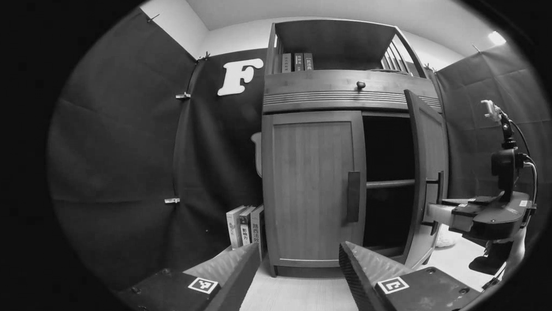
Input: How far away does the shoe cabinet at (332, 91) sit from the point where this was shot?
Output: 390mm
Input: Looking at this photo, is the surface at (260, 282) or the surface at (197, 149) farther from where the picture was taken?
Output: the surface at (197, 149)
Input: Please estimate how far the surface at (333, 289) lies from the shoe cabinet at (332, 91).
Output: 599mm
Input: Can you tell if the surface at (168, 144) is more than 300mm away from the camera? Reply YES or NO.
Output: YES
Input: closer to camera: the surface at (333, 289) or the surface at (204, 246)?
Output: the surface at (333, 289)
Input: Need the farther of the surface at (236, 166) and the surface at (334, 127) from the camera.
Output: the surface at (236, 166)
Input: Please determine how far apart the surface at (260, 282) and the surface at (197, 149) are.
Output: 808mm
